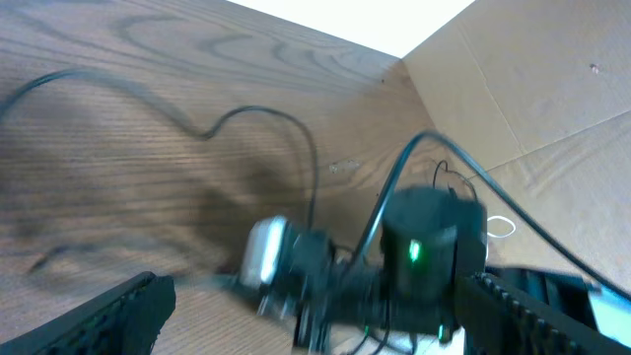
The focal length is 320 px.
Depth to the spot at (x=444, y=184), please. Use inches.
31.8 in.
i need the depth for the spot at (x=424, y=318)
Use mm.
241 mm.
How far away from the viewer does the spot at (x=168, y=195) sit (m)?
0.317 m.
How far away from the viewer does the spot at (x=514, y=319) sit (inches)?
2.7 in.
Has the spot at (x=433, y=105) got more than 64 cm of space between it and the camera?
Yes.
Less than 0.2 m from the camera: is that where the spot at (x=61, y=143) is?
No.
